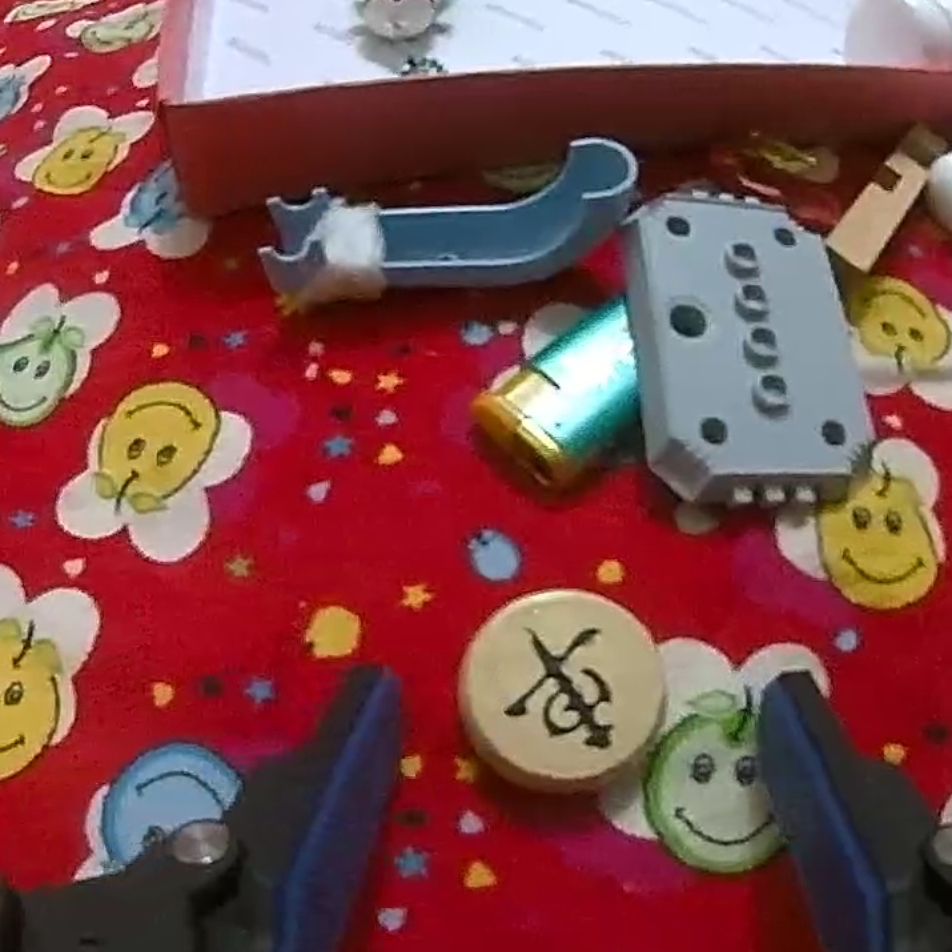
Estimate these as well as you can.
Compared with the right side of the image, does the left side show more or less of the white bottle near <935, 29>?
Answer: Less
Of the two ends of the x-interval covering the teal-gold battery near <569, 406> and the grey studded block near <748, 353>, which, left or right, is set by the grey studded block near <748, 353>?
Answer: Right
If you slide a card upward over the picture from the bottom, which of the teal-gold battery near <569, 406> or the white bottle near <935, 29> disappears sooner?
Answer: The teal-gold battery
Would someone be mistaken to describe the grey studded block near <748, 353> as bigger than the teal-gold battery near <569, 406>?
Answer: No
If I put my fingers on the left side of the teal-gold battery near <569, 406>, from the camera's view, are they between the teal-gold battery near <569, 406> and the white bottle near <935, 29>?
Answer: No
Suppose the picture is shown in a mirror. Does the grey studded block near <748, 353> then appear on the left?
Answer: Yes
